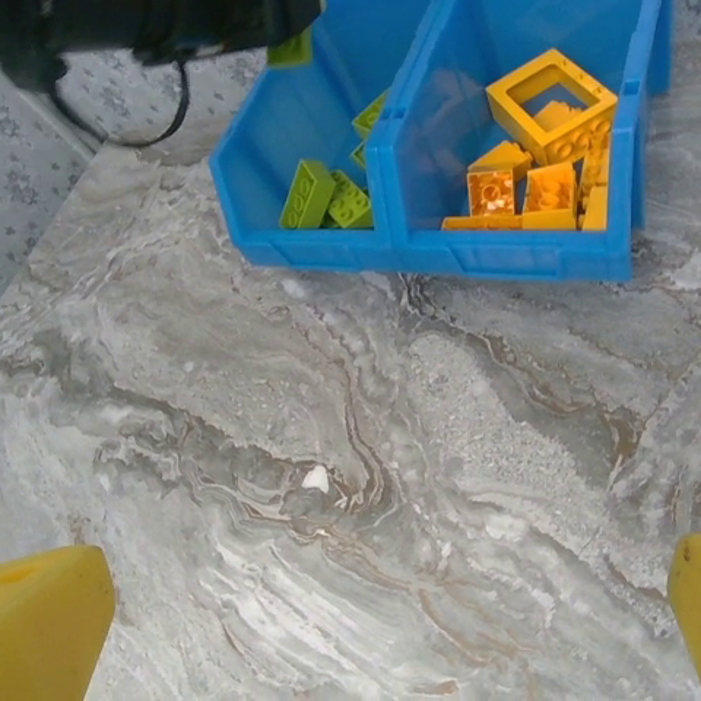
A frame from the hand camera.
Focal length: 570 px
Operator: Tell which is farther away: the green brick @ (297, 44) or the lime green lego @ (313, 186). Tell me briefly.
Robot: the lime green lego
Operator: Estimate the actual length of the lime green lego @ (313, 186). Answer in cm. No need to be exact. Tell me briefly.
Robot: Roughly 5 centimeters at its longest.
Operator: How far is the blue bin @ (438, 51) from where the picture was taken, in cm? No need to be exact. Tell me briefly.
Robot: 40 centimeters from the camera.
